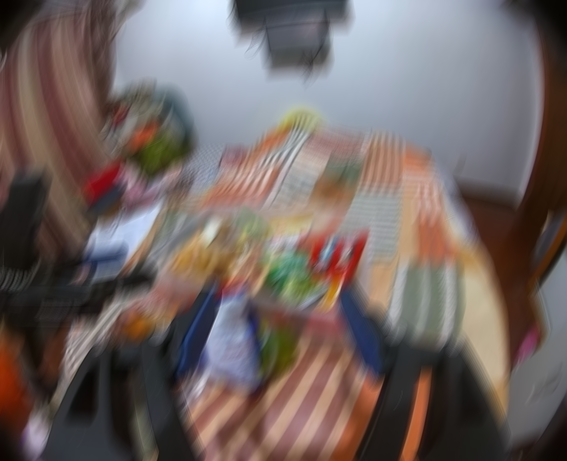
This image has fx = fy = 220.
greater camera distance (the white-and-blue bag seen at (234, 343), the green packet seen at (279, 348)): The green packet
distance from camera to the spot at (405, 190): 48 cm
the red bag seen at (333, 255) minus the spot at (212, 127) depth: -129 cm
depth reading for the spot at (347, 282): 21 cm
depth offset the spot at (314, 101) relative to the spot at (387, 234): 88 cm
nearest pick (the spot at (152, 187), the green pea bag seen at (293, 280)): The green pea bag seen at (293, 280)
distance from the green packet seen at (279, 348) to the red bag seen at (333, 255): 12 cm
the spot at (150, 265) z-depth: 23 cm
